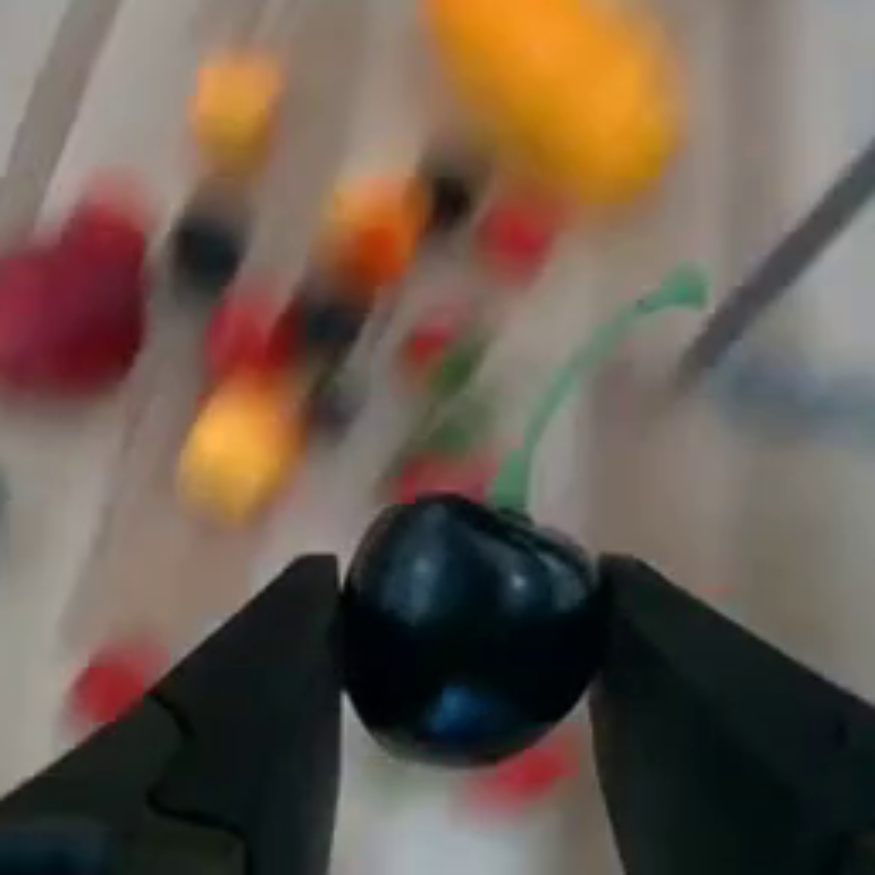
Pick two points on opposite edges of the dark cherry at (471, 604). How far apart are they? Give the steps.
Physical span ≈ 2.4 cm
Edges: (471, 498), (471, 764)
Apparent span = 764 − 498 = 266 px
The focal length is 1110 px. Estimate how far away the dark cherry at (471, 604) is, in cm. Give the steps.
Depth = focal length × physical span / apparent span = 1110 × 2.4 / 266 = 10.0 cm
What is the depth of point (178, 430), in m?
0.316
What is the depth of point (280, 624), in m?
0.087
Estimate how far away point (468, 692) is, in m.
0.095
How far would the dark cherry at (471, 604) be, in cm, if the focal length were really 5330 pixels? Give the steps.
Depth = focal length × physical span / apparent span = 5330 × 2.4 / 266 = 48.1 cm
